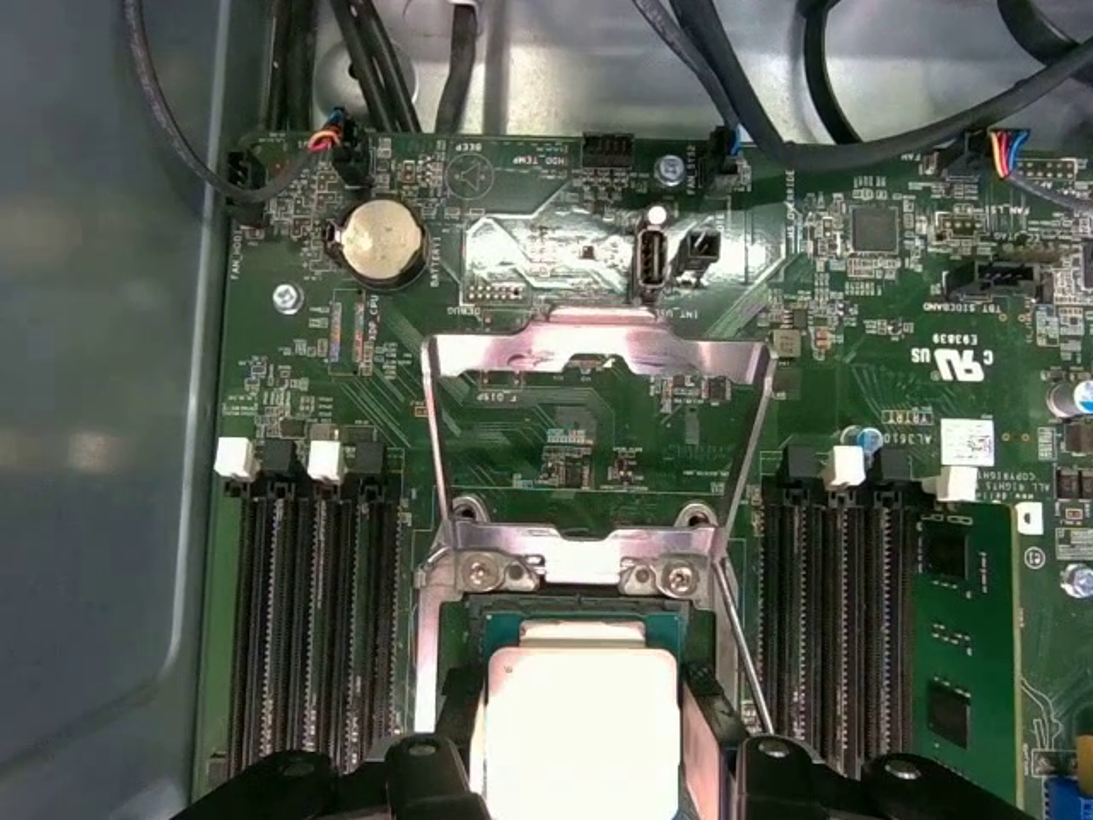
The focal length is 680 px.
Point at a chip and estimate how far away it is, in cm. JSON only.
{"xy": [875, 226], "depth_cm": 16.9}
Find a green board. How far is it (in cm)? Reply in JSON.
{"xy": [593, 448], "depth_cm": 16.5}
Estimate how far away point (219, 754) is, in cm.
15.8
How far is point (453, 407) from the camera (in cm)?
16.6
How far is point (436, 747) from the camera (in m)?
0.105
